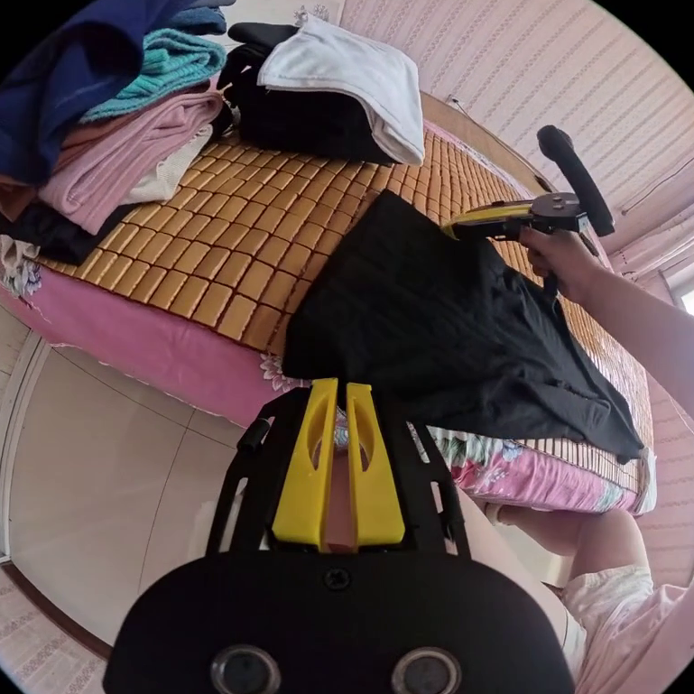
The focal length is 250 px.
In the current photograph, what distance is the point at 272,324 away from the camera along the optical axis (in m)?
0.227

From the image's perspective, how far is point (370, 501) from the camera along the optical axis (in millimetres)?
64

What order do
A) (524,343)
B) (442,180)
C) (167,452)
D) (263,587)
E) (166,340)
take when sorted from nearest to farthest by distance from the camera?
(263,587)
(166,340)
(524,343)
(442,180)
(167,452)

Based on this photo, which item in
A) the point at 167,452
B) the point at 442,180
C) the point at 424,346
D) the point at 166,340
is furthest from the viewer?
the point at 167,452

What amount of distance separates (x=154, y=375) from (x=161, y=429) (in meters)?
0.575

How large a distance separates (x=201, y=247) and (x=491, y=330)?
0.356 metres

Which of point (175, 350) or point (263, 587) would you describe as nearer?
point (263, 587)

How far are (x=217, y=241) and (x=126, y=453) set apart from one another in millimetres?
742

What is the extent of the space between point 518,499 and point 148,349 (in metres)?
0.521

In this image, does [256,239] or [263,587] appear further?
[256,239]

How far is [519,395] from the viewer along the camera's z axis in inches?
10.77

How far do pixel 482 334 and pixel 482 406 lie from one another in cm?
9.7

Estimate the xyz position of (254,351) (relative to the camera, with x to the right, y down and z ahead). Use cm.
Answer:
(-8.1, 0.3, 21.6)

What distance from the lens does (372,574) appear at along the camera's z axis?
41mm

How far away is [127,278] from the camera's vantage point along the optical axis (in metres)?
0.199

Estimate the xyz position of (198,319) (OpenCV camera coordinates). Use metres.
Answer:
(-0.132, -0.028, 0.205)

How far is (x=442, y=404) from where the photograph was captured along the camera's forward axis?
23.4 centimetres

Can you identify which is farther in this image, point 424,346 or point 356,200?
point 356,200

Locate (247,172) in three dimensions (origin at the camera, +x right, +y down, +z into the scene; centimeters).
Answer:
(-13.8, -25.1, 30.1)

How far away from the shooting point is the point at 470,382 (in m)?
0.251

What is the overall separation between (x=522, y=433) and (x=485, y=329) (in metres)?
0.142

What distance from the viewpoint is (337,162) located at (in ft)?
1.204

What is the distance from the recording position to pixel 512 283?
35.2 cm
